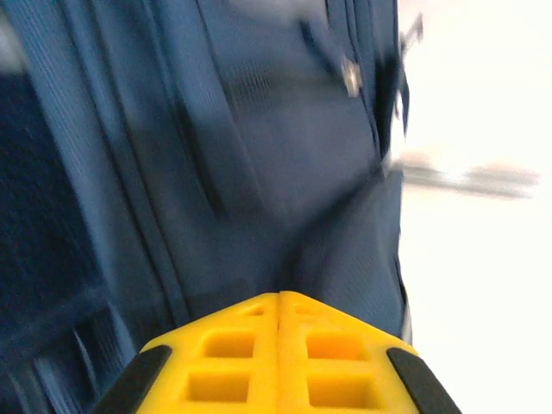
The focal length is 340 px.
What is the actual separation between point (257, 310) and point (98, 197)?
0.045 m

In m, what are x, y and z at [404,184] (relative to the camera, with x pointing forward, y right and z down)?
(0.723, 0.279, -0.046)

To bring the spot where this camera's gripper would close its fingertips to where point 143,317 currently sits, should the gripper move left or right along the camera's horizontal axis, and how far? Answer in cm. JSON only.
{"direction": "left", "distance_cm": 3.4}

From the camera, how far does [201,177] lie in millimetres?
92

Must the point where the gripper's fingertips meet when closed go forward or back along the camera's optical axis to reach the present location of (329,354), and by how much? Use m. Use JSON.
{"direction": "back", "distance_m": 0.023}

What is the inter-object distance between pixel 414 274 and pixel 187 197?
62.6 cm

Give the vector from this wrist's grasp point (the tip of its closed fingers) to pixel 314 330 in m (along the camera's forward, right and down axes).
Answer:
(-0.025, 0.007, -0.004)

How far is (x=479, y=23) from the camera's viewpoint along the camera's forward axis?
15.55 inches

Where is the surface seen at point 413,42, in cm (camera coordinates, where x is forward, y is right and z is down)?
(45.0, 18.6, -21.9)

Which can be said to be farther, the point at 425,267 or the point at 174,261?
the point at 425,267

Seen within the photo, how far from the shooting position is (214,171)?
3.71 inches

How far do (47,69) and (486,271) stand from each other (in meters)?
0.687

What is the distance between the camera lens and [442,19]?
1.333 ft

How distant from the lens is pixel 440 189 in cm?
68.9

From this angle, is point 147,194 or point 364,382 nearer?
point 364,382

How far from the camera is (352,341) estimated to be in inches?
2.68

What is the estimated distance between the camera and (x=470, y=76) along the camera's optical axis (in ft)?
1.511

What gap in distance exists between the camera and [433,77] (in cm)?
48.6

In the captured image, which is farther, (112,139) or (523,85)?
(523,85)

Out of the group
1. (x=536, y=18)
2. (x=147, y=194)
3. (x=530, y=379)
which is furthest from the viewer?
(x=530, y=379)

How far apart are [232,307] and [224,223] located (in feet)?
0.092

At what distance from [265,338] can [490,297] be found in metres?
0.639

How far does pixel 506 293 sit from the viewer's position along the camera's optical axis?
565mm

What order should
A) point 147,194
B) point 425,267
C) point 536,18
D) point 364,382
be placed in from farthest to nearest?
point 425,267, point 536,18, point 147,194, point 364,382

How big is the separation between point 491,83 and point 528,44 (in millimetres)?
67

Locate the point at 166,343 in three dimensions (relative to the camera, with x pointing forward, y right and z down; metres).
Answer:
(0.065, -0.021, 0.027)

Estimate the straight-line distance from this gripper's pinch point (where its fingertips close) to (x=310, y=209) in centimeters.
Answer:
4.7
